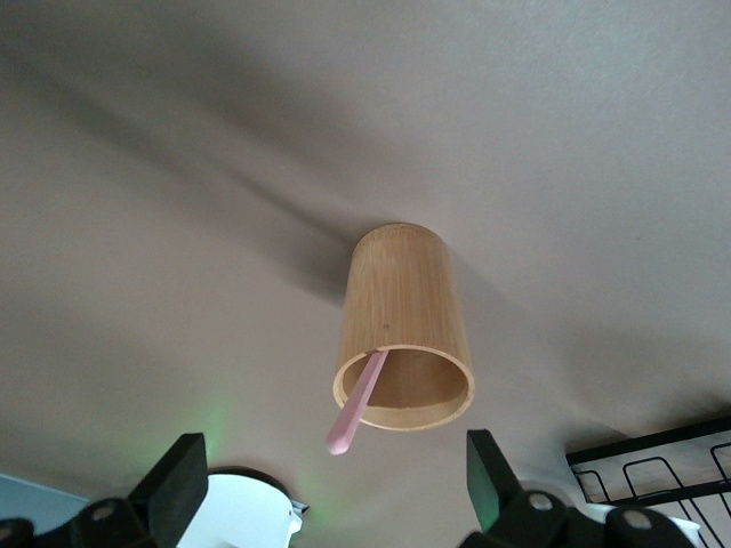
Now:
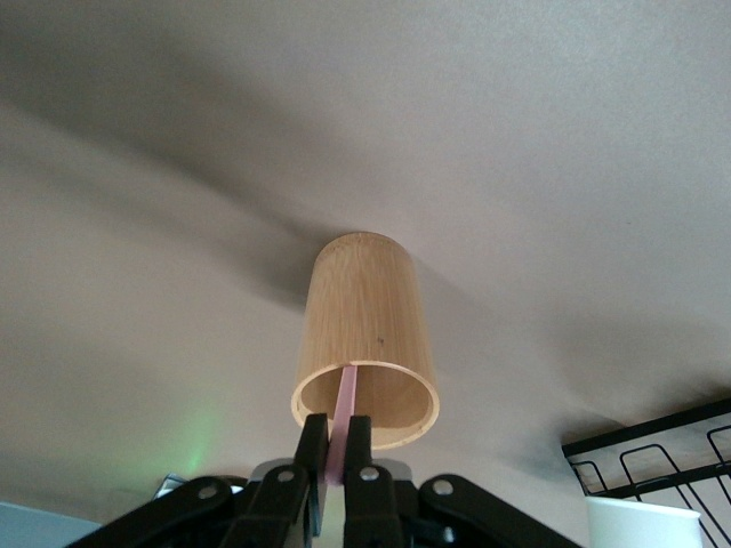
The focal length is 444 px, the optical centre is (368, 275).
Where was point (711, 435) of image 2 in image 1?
[714, 451]
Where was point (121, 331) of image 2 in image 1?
[151, 320]
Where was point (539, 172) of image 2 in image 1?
[555, 187]
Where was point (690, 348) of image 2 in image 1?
[695, 363]
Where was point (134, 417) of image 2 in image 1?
[155, 404]
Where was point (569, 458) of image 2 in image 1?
[573, 466]
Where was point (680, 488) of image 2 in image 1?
[682, 502]
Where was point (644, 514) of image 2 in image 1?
hidden
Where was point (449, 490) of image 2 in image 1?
on the gripper
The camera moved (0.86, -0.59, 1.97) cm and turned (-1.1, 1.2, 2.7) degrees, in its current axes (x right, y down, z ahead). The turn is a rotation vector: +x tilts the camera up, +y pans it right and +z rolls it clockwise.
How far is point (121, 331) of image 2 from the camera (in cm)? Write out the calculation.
Same point in image 1: (151, 320)
Lens distortion: small
With the camera's turn undone = (151, 320) rotated by (1.1, -1.2, -2.7) degrees = (142, 322)
Disparity in x = 142 - 121 = 21 px
Pixels from centre = 142 - 368 = -226 px
Depth = (focal length * move right - pixels from centre * move ahead) / disparity = (444 * 0.86 - (-226) * 1.97) / 21 = (381.84 - (-445.22)) / 21 = 827.06 / 21 = 39.4 cm
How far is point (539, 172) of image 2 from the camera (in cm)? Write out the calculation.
Same point in image 1: (555, 187)
Lens distortion: small
With the camera's turn undone = (555, 187) rotated by (1.1, -1.2, -2.7) degrees = (540, 170)
Disparity in y = 170 - 172 = -2 px, too small to triangulate
Depth by eye: about 28.8 cm
